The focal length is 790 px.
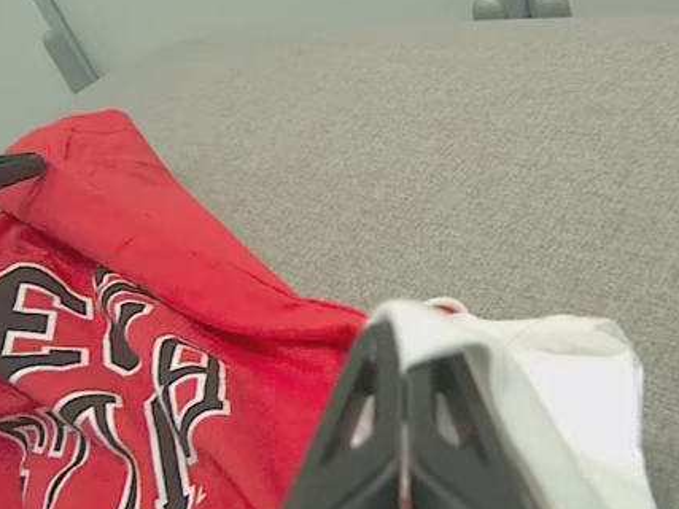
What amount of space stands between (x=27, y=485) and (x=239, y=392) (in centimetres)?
7.7

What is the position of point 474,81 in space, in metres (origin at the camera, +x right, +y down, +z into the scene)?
(0.071, -0.090, 0.409)

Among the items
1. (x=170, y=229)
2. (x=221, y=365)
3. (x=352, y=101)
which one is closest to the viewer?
(x=221, y=365)

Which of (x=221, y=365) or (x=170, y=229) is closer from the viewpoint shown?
(x=221, y=365)

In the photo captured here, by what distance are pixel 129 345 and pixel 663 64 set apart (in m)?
0.263

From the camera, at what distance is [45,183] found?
0.356m

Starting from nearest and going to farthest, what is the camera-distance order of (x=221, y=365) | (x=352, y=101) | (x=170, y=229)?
(x=221, y=365), (x=170, y=229), (x=352, y=101)

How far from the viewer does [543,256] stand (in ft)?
0.901

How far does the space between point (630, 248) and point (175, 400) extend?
158 mm

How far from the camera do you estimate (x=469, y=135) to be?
1.175 ft

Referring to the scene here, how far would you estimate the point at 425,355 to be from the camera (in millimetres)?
93

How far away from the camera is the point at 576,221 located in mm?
283

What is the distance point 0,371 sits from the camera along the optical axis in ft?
0.907

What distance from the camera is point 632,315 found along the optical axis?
0.240 meters

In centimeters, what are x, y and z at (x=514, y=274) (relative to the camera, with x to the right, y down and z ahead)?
(6.2, 0.7, 27.4)

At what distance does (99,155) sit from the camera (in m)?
0.392

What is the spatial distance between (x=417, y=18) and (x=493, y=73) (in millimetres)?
540

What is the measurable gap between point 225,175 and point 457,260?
17.1cm

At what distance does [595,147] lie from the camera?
316mm

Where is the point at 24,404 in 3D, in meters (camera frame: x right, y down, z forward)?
(-0.108, 0.052, 0.274)

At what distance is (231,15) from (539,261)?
0.955 m

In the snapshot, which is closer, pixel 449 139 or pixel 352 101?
pixel 449 139
